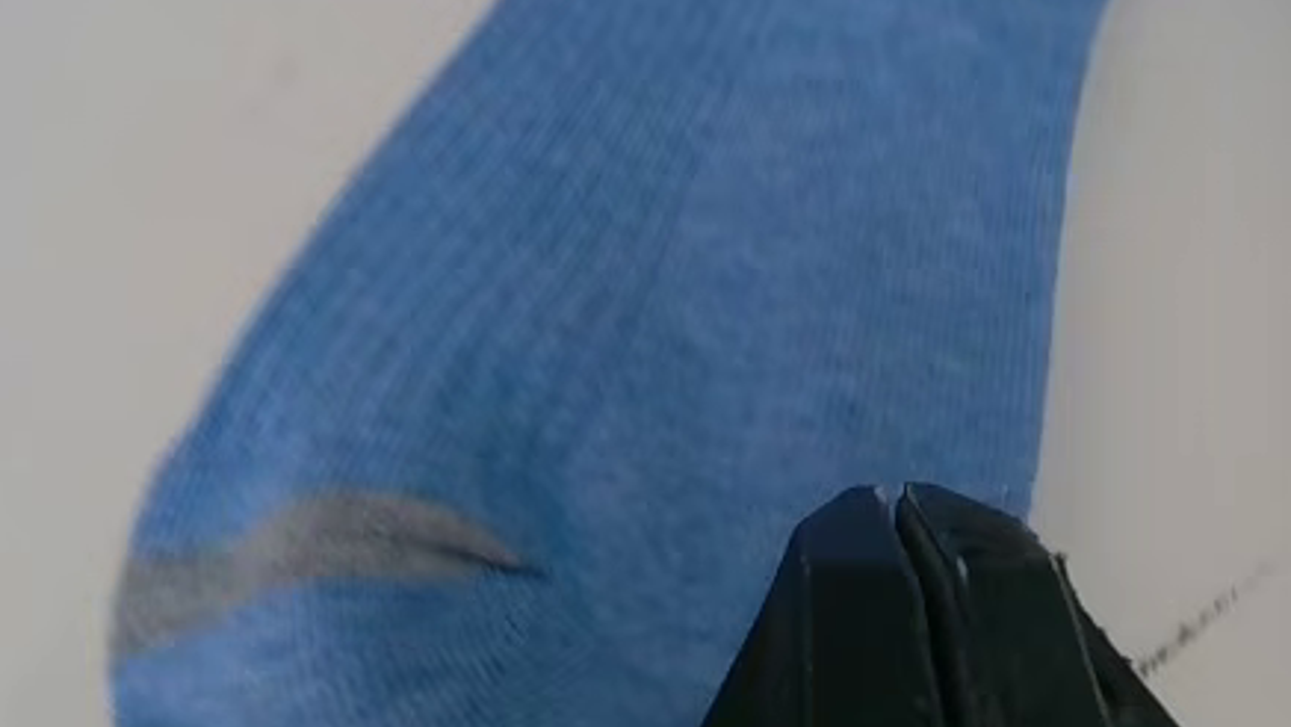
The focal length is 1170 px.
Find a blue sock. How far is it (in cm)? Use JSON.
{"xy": [692, 261], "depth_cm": 12.1}
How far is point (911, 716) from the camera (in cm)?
6.4
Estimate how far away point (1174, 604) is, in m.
0.12
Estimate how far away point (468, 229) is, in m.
0.12
